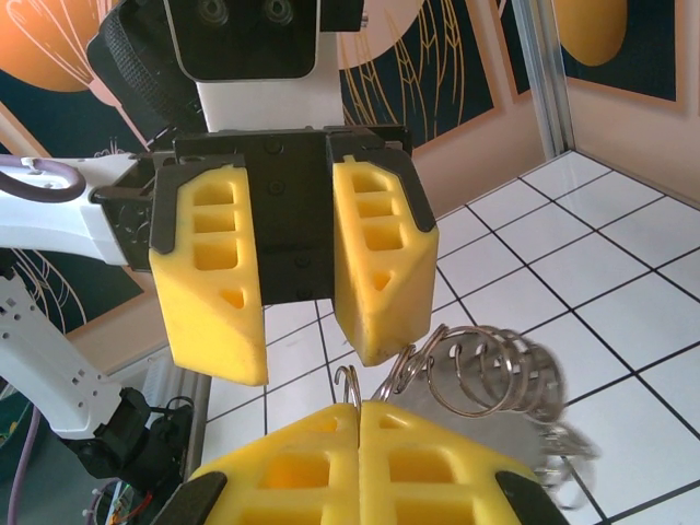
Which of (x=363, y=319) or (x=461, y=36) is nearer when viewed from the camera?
(x=363, y=319)

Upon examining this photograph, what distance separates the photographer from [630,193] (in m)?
0.589

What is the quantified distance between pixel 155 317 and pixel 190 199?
0.779m

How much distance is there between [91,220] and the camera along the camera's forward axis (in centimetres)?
25.3

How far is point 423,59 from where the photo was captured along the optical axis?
670 millimetres

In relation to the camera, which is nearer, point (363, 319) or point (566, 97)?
point (363, 319)

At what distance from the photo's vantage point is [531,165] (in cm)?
79.4

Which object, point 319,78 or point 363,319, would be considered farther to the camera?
point 319,78

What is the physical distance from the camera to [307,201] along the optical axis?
0.160 m

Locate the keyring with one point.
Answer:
[348, 385]

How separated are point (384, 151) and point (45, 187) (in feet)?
0.758

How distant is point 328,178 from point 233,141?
0.035 meters

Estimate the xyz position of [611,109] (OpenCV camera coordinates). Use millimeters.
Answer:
(379, -227, 619)

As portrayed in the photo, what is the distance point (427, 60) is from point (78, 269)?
2.228 ft

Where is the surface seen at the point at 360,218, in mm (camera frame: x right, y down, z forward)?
(3, -13, 119)

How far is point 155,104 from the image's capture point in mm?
207

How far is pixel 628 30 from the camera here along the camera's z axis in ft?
1.712

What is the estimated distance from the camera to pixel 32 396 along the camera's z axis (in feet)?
1.435
